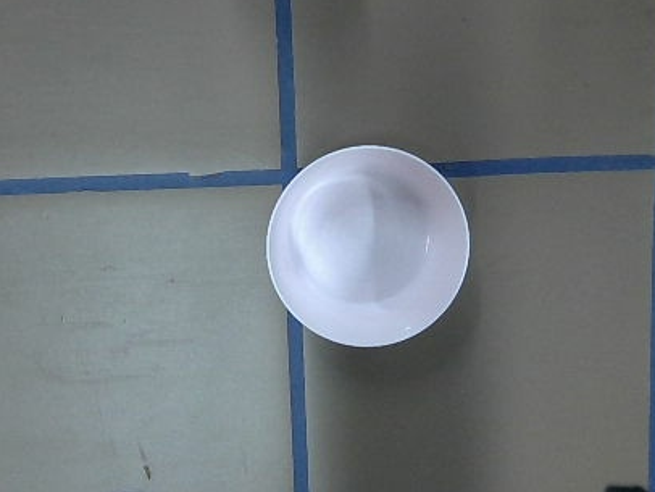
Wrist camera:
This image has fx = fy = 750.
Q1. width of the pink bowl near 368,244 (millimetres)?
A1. Probably around 121 mm.

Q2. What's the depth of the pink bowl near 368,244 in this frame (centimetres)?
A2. It's roughly 47.6 cm from the lens.

